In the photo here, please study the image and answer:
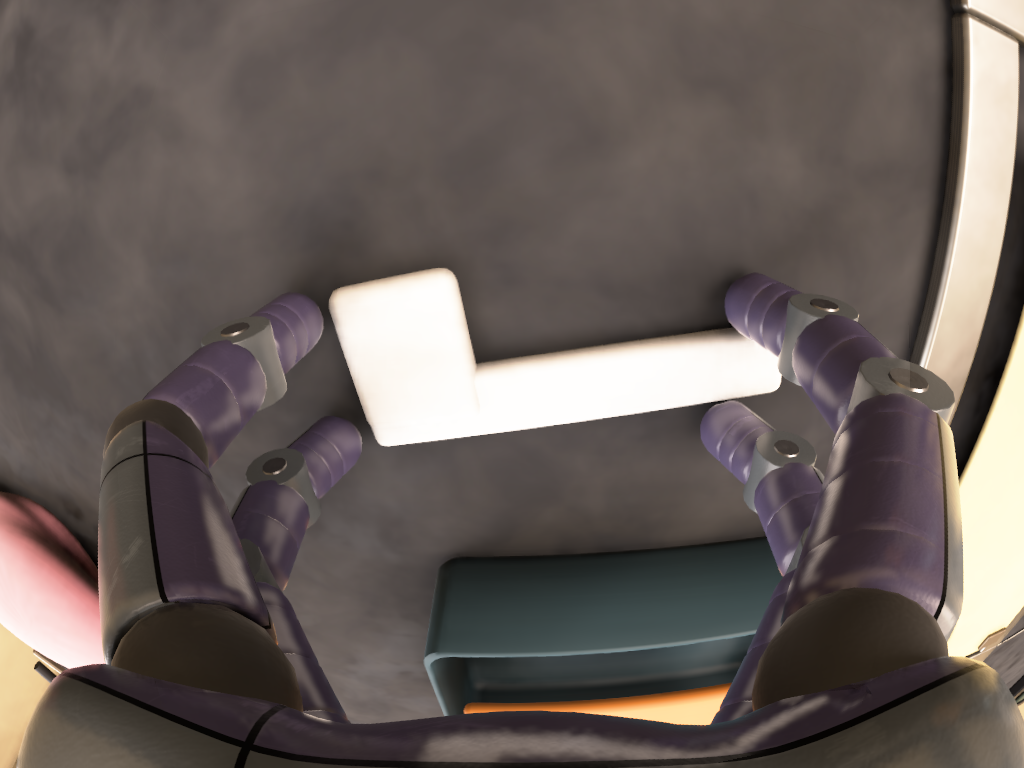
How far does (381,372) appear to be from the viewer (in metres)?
0.151

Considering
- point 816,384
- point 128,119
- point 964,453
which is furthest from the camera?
point 964,453

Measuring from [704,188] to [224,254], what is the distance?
0.489 ft

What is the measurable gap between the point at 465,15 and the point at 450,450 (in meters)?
0.139

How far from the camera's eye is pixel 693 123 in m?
0.122

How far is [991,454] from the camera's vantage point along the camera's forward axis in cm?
15.7

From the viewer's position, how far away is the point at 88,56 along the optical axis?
0.103 meters

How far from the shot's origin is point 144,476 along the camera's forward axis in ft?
0.198

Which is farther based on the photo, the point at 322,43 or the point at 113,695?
the point at 322,43

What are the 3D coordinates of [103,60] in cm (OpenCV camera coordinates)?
(-13.7, -10.8, 10.5)

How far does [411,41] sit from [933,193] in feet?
0.576

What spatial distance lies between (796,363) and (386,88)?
0.127 m

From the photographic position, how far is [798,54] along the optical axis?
0.357 ft

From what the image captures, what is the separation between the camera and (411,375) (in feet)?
0.495

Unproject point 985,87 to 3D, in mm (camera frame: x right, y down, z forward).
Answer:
(158, -99, 94)

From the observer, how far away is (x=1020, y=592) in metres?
0.226

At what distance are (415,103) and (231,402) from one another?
0.296 ft

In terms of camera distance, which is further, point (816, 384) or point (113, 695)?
point (816, 384)

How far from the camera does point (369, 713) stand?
29.3 centimetres

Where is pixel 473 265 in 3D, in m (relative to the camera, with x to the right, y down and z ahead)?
(-0.011, -0.034, 0.144)

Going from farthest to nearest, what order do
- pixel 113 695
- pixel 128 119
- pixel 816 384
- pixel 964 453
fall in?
pixel 964 453
pixel 128 119
pixel 816 384
pixel 113 695

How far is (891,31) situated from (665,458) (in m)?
0.171

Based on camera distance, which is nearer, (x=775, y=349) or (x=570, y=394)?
(x=775, y=349)
